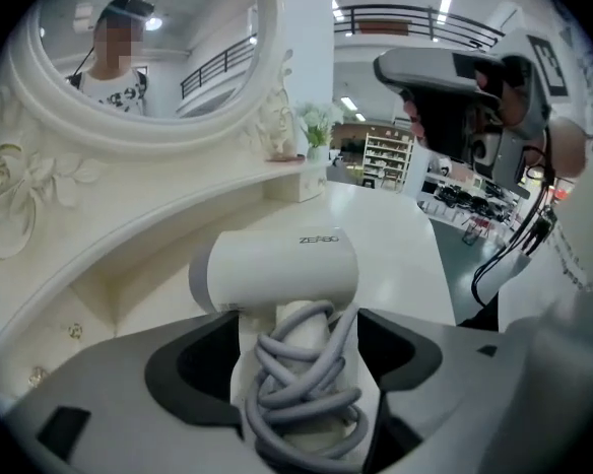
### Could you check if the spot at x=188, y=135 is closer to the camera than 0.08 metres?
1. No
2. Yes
1

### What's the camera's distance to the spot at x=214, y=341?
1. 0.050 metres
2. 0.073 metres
2

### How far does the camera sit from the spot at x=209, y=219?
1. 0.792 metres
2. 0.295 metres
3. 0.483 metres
2

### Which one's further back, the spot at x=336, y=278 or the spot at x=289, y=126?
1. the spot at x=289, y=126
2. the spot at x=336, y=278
1

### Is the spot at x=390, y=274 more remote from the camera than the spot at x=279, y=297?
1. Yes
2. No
1

